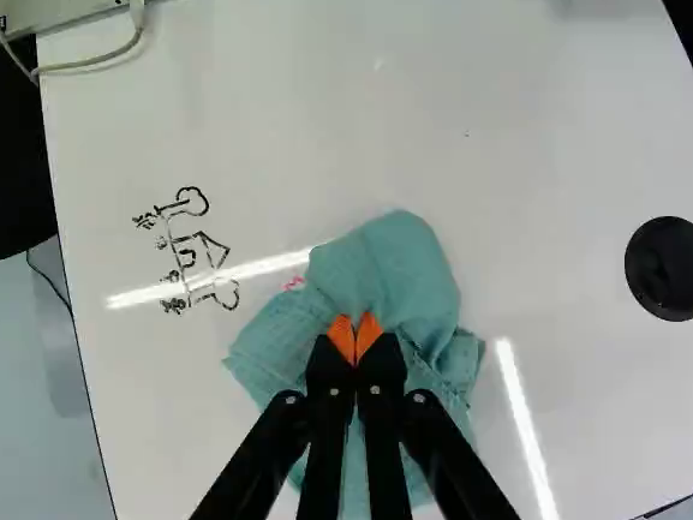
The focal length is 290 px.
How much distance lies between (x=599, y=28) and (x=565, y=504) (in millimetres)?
423

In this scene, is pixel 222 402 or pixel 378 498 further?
pixel 222 402

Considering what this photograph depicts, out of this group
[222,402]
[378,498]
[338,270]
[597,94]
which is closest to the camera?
[378,498]

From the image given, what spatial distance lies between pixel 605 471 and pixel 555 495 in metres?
0.047

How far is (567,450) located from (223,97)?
41.4cm

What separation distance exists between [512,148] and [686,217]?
0.168 metres

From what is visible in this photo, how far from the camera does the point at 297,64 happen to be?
264mm

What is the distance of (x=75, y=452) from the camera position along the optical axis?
0.969 meters

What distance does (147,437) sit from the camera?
223 millimetres

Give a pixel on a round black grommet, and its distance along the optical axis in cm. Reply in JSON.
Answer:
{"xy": [671, 268], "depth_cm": 22.9}

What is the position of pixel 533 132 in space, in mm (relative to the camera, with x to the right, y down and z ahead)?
(165, -112, 251)

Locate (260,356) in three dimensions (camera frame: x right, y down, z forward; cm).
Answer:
(-5.9, 6.5, 19.4)

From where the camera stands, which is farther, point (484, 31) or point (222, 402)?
point (484, 31)

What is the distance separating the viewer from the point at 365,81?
0.261 m

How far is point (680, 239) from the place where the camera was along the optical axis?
23.2 cm

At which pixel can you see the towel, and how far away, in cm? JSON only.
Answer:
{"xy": [395, 270], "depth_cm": 20.5}

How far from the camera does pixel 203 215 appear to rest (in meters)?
0.248

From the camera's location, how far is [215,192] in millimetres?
250

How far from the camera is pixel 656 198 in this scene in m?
0.240
